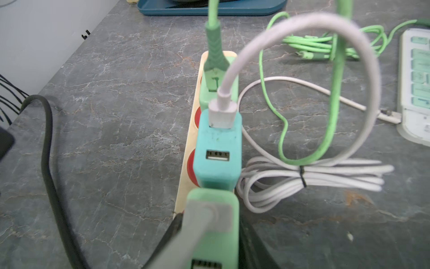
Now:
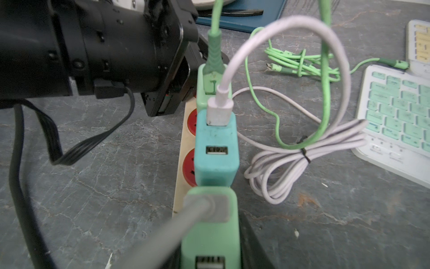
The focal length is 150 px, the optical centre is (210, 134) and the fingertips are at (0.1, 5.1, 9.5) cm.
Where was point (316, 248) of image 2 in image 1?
[376, 251]
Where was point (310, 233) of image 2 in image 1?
[366, 235]
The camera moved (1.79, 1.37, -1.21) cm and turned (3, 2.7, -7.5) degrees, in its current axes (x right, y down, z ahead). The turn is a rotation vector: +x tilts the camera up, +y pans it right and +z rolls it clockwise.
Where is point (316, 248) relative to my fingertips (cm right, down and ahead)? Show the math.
Same point in image 1: (376, 251)
Lens distortion: small
Corrected for the turn = (376, 251) rotated by (-3, -2.7, 7.5) degrees = (351, 279)
Disparity in x = 351 - 316 = 35 px
Pixels from centre = 351 - 210 = 141 px
Depth = (focal length * move right - pixels from centre * move ahead) / disparity = (150 * 1.79 - 141 * (-1.21)) / 35 = (268.5 - (-170.61)) / 35 = 439.11 / 35 = 12.5 cm
Right of the camera ≈ 8.8 cm
Down from the camera ≈ 8.9 cm
Offset = (right, down, depth) - fingertips = (8.8, 8.9, 12.5) - (0.1, 5.1, 9.5) = (8.7, 3.8, 3.0) cm
Between the fingers? no
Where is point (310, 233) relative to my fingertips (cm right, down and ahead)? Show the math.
Same point in image 1: (366, 235)
Lens distortion: small
Corrected for the turn = (366, 235) rotated by (-3, -2.7, 7.5) degrees = (343, 261)
Disparity in x = 343 - 310 = 33 px
Pixels from centre = 343 - 210 = 133 px
Depth = (focal length * move right - pixels from centre * move ahead) / disparity = (150 * 1.79 - 133 * (-1.21)) / 33 = (268.5 - (-160.93)) / 33 = 429.43 / 33 = 13.0 cm
Right of the camera ≈ 8.7 cm
Down from the camera ≈ 8.0 cm
Offset = (right, down, depth) - fingertips = (8.7, 8.0, 13.0) - (0.1, 5.1, 9.5) = (8.6, 2.9, 3.5) cm
Between the fingers? no
